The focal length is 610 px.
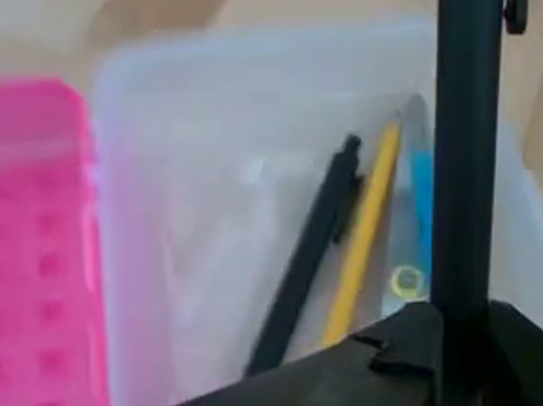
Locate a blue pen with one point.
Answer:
(422,191)

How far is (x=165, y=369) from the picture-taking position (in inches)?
7.58

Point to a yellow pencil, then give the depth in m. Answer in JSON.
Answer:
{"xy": [362, 250], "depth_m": 0.201}

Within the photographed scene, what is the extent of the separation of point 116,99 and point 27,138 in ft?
0.12

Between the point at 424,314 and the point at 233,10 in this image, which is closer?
the point at 424,314

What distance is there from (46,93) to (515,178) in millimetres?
155

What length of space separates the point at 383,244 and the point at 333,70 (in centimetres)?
6.8

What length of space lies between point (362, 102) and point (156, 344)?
0.11m

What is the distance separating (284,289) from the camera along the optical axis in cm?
19.8

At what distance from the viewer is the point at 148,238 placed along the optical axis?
217 mm

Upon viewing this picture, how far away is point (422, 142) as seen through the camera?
222 mm

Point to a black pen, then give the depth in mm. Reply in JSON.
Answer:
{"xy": [470, 106], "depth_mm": 81}

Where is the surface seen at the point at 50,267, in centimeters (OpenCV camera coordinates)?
(-7.1, 2.1, 21.4)

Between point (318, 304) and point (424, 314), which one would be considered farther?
point (318, 304)

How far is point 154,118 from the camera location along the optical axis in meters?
0.23

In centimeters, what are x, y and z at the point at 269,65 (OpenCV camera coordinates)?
(0.0, -4.9, 22.2)

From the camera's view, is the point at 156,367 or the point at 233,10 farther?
the point at 233,10

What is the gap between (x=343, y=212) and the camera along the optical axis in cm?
21.2

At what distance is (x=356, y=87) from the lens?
232 millimetres

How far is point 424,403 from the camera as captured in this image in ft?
0.19
